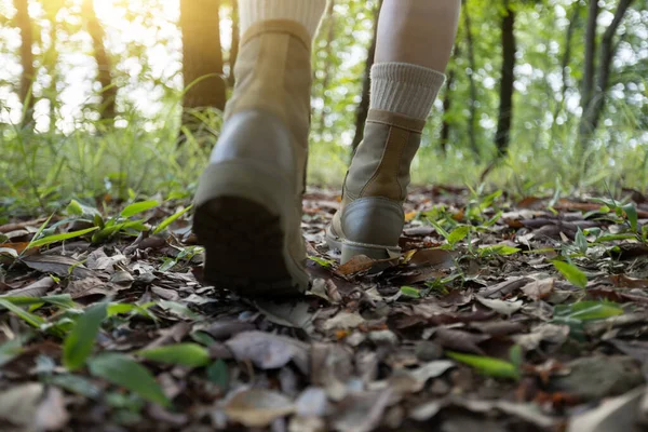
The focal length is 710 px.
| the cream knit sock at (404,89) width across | 8.0 cm |
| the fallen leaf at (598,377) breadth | 3.4 cm |
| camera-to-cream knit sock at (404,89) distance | 85.8 cm |
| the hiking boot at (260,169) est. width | 8.7 cm |
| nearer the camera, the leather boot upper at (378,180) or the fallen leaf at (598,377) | the fallen leaf |
